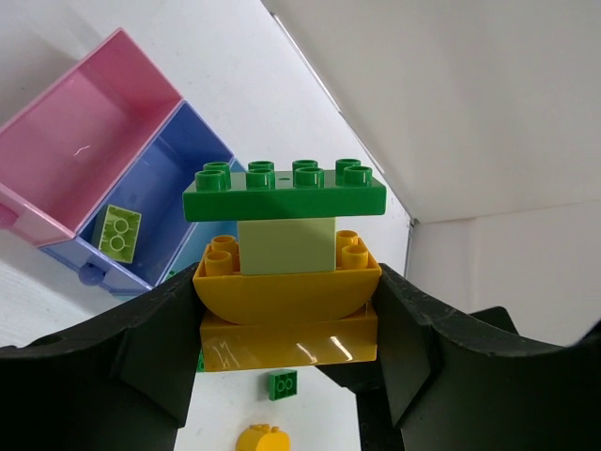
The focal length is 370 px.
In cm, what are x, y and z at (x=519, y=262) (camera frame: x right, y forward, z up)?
(48.9, 82.3, -7.2)

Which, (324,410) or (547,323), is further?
(547,323)

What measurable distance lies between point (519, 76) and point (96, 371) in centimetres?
72.9

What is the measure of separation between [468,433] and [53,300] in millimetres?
334

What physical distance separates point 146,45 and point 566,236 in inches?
34.24

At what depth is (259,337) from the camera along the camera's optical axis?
13.0cm

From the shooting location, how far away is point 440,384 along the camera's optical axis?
0.072 meters

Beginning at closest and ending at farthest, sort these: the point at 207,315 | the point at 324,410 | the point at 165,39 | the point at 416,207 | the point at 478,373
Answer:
1. the point at 478,373
2. the point at 207,315
3. the point at 165,39
4. the point at 324,410
5. the point at 416,207

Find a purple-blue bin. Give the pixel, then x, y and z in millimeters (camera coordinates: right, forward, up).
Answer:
[174,179], at (-142, 403, 56)

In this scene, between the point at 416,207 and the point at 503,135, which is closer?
the point at 503,135

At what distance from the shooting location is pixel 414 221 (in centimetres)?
103.6

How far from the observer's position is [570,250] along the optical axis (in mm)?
772

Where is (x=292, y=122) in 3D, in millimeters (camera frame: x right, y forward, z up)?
(-17, 599, 176)

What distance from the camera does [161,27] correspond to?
1.372 feet

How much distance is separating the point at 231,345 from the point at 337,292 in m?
0.042

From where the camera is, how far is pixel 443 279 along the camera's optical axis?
0.908 meters

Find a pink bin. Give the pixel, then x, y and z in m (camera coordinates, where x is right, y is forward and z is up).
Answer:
[85,141], at (-0.199, 0.333, 0.082)

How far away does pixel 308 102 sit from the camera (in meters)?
0.643

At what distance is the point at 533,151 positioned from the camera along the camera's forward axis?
0.730 metres
